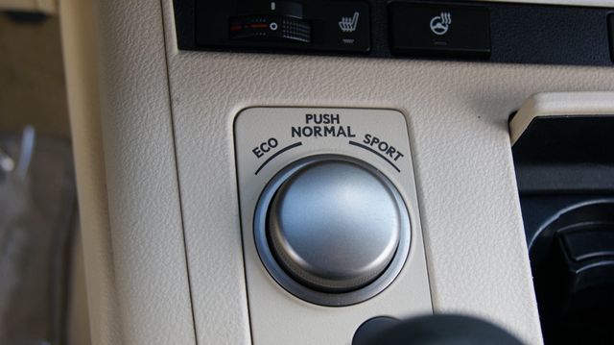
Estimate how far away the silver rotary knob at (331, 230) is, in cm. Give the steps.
Endpoints: (252, 230), (411, 230)
Real size: about 4.6 cm
Size in pixels = 411 - 252 = 159 px
Focal length: about 850 px
Depth = focal length * real size / size in pixels = 850 * 4.6 / 159 = 24.6 cm
